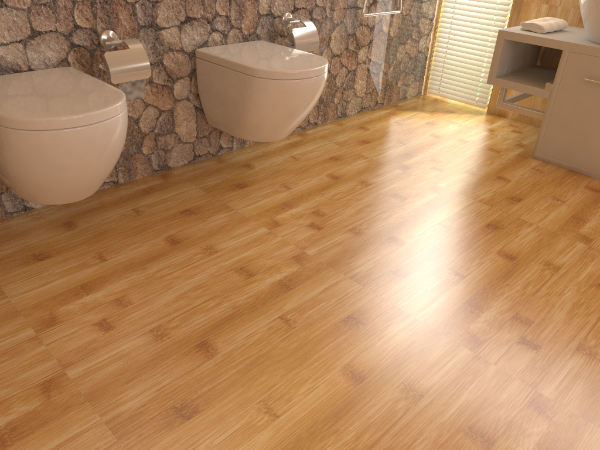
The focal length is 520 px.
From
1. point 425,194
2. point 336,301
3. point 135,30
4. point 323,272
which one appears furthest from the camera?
point 425,194

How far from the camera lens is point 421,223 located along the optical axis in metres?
2.01

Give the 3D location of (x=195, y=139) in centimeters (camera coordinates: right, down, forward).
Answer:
(-47, -38, 232)

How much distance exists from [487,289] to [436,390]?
1.64 ft

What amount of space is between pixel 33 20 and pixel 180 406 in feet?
4.32

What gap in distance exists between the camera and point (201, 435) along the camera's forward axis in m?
1.15

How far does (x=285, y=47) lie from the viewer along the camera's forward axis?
2236 millimetres

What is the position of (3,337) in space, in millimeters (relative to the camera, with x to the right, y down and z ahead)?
(-783, 297, 1374)

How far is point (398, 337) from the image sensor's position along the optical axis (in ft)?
4.75

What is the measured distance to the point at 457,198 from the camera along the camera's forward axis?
2.21 meters

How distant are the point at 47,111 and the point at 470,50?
264 centimetres

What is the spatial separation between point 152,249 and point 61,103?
0.55 meters

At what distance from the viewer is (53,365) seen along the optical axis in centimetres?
130

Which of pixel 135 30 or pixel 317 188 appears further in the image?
pixel 317 188

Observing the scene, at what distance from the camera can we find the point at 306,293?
1598mm

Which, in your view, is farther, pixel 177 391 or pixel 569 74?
pixel 569 74

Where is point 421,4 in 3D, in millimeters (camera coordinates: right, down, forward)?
(726, -1317, 3102)

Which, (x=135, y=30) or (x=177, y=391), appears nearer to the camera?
(x=177, y=391)

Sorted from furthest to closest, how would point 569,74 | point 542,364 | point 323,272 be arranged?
point 569,74
point 323,272
point 542,364

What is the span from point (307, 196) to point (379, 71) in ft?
4.22

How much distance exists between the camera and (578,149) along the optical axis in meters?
2.48

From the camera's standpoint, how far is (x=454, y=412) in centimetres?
123

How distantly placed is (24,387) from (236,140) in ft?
5.01
